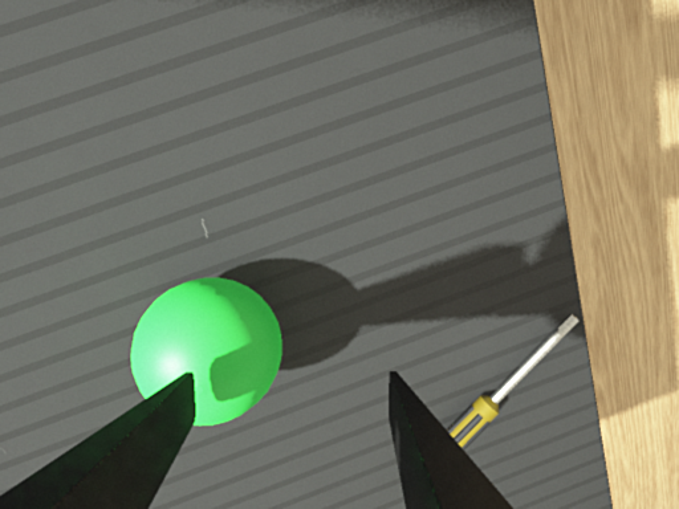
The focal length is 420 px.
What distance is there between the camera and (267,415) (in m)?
0.216

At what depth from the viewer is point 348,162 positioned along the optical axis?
0.186m

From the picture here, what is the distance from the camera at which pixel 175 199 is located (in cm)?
18.0

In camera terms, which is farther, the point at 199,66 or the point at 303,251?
the point at 303,251

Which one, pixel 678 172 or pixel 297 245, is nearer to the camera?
pixel 297 245

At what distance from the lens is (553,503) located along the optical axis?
264 millimetres

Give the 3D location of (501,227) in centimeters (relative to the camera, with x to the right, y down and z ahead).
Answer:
(8.0, -1.3, 20.6)

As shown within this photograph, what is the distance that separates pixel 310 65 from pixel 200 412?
0.141 meters

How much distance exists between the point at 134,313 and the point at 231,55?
0.394 ft

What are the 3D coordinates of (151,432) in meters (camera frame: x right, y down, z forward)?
(-0.047, 0.045, 0.105)

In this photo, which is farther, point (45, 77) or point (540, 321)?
point (540, 321)

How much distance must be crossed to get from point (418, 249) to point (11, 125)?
0.177 metres

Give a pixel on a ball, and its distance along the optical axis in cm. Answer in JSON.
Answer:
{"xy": [210, 346], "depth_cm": 14.3}

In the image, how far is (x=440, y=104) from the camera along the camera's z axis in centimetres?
18.5

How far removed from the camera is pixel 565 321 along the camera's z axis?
219 mm

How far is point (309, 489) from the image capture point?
0.233 metres

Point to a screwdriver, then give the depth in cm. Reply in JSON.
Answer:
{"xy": [487, 403], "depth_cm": 22.2}

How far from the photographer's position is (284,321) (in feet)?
0.666

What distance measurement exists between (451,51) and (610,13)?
86.6 cm
